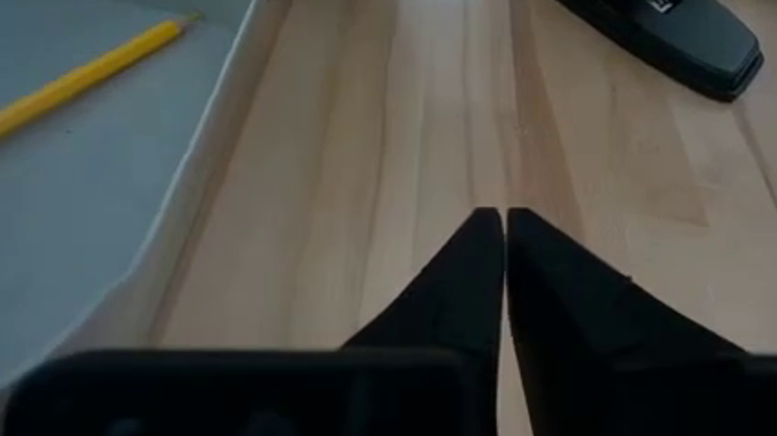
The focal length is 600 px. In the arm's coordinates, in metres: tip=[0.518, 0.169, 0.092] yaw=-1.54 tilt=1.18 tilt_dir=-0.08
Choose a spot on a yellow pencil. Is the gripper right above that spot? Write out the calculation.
Yellow pencil: at (24, 116)
Going straight down, the gripper lands at: (408, 434)
Gap right in the picture ≈ -0.137 m
Gap up in the picture ≈ 0.077 m
Picture right, in the arm's axes = (cos(yaw), sin(yaw)) = (cos(-1.54), sin(-1.54)) = (0.031, -1.000)
Picture up, in the arm's axes = (-sin(yaw), cos(yaw)) = (1.000, 0.031)
Move = gap right · picture right + gap up · picture up = -0.137 · (0.031, -1.000) + 0.077 · (1.000, 0.031) = (0.073, 0.139) m
Target = tip + move = (0.518, 0.169) + (0.073, 0.139) = (0.591, 0.308) m
Distance to move = √(0.073² + 0.139²) = 0.157 m
Lined up (within 0.02 m)? 0.157 ≥ 0.02, so no
